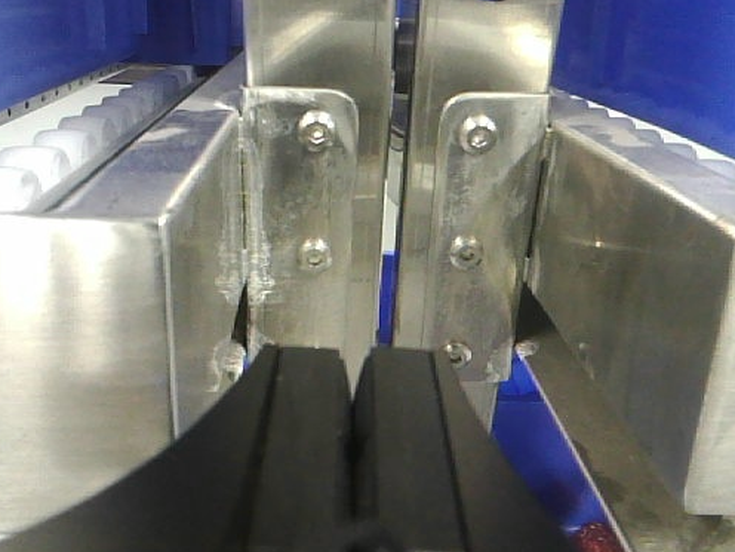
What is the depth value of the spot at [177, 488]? Approx. 6.9cm
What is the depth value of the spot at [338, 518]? Approx. 7.2cm
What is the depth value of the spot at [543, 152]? Approx. 26.3cm
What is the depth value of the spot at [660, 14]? Approx. 38.8cm
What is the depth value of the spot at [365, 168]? Approx. 25.5cm
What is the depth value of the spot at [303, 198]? Approx. 25.5cm
